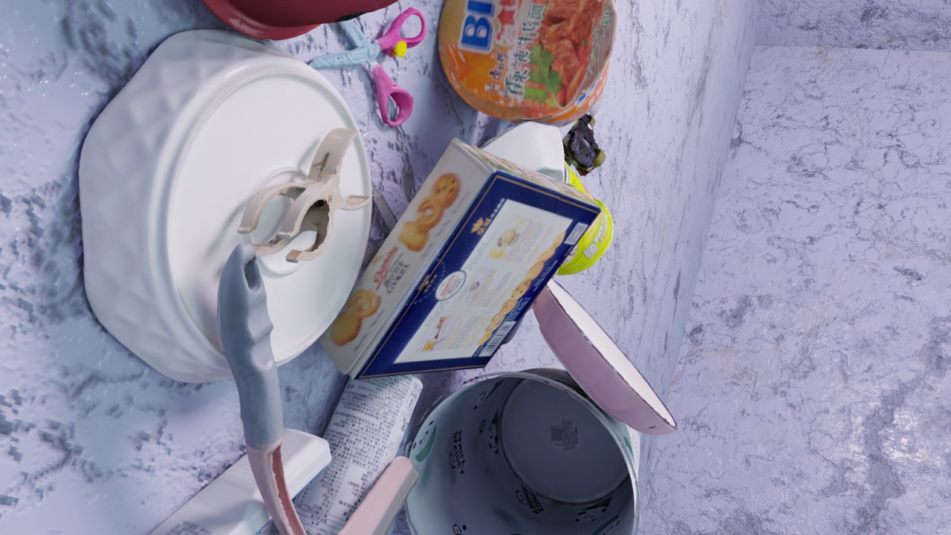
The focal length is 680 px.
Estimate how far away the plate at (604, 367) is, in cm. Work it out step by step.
Opposite edges: (541, 290), (665, 434)
Real span across the view ≈ 18.2 cm
Apparent span = sqrt((665 - 541)^2 + (434 - 290)^2) = 190 px
Distance = focal length * real span / apparent span = 680 * 18.2 / 190 = 65.1 cm
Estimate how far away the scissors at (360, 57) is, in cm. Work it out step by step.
Opposite edges: (313, 58), (400, 125)
Real span across the view ≈ 8.0 cm
Apparent span = sqrt((400 - 313)^2 + (125 - 58)^2) = 110 px
Distance = focal length * real span / apparent span = 680 * 8.0 / 110 = 49.5 cm
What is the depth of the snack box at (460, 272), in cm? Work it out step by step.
Opposite edges: (514, 163), (368, 377)
Real span across the view ≈ 20.0 cm
Apparent span = sqrt((514 - 368)^2 + (377 - 163)^2) = 259 px
Distance = focal length * real span / apparent span = 680 * 20.0 / 259 = 52.5 cm
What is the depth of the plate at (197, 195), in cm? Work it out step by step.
Opposite edges: (223, 30), (223, 380)
Real span across the view ≈ 20.5 cm
Apparent span = 380 - 30 = 350 px
Distance = focal length * real span / apparent span = 680 * 20.5 / 350 = 39.8 cm
